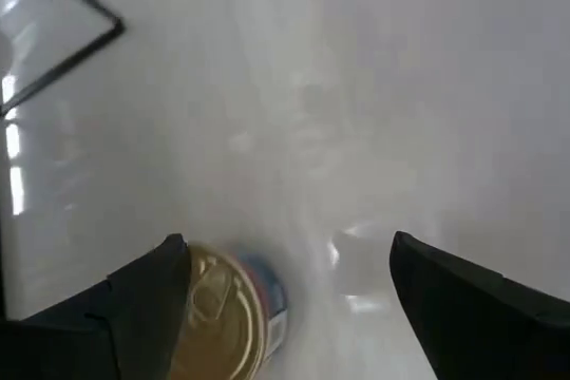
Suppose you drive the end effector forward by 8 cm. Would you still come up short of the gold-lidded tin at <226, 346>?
Nope.

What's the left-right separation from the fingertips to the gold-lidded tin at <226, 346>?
2.7 cm to the left.

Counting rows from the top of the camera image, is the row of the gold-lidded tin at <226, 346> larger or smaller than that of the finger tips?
Larger.

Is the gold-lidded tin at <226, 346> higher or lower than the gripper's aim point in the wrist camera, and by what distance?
8.0 cm down.

